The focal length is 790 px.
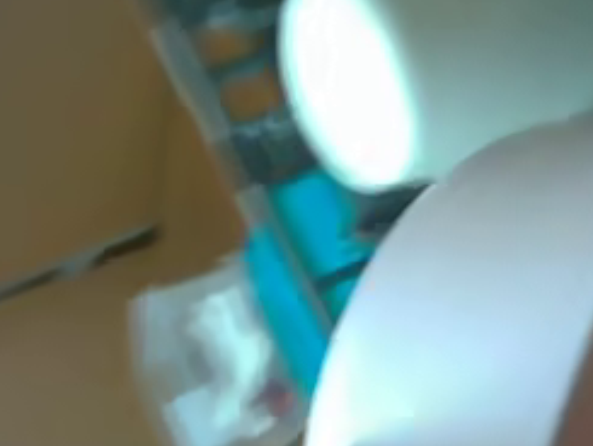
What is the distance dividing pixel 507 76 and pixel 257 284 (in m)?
0.58

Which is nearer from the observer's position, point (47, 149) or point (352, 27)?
point (352, 27)

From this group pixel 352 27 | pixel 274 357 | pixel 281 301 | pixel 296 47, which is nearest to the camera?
pixel 352 27

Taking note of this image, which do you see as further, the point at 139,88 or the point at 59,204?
the point at 59,204

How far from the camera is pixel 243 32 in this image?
0.38 meters

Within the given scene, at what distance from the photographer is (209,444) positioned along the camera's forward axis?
1.02 metres

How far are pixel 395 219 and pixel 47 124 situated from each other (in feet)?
1.89

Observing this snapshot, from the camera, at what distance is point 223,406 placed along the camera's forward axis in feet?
2.79

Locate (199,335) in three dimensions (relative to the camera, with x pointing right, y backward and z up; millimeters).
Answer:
(-102, -879, -123)

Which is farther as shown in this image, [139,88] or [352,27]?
[139,88]

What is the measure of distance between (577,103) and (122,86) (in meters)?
0.65

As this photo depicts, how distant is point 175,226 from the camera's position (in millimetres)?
1050

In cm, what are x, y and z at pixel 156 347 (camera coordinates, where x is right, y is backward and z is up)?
(-17.5, -104.1, -16.0)

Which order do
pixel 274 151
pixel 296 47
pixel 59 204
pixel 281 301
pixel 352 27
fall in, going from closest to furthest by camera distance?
pixel 352 27 < pixel 296 47 < pixel 274 151 < pixel 281 301 < pixel 59 204

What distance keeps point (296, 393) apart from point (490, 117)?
62.1 centimetres

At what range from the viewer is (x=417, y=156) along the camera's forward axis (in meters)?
0.18

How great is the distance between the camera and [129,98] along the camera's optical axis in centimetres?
81.9

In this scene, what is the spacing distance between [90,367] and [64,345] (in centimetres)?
5.2

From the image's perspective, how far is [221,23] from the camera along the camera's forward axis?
384mm

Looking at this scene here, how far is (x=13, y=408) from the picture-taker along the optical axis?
122.5 cm

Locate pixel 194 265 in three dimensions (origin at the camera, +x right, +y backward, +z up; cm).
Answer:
(-12.5, -103.0, -5.4)

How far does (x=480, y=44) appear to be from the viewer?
17.3 centimetres

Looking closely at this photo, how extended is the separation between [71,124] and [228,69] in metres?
0.48
